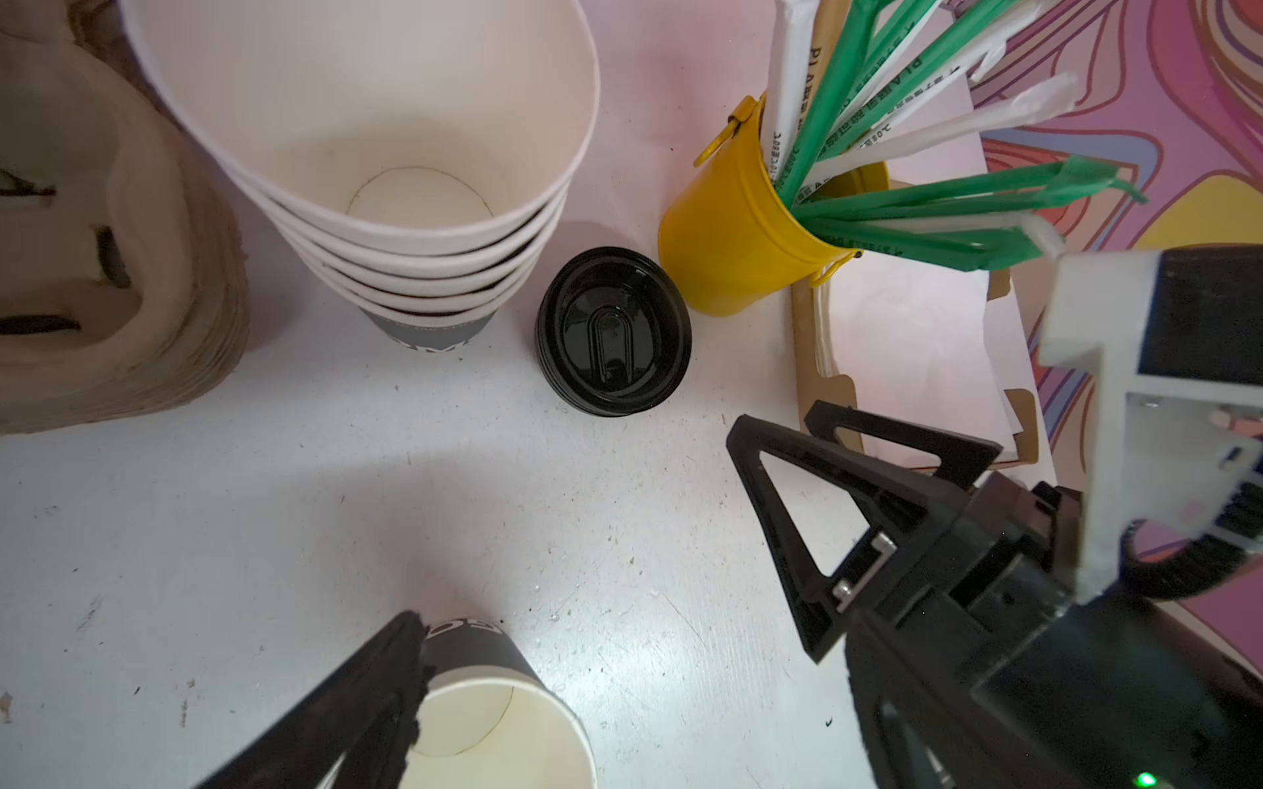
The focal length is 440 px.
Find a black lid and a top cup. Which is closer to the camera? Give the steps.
Black lid: at (612, 324), depth ≈ 26.3 cm
Top cup: at (405, 119), depth ≈ 16.1 cm
Depths: 16.1 < 26.3
Closer: top cup
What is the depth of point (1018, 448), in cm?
38.4
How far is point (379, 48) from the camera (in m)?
0.137
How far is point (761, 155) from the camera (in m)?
0.219
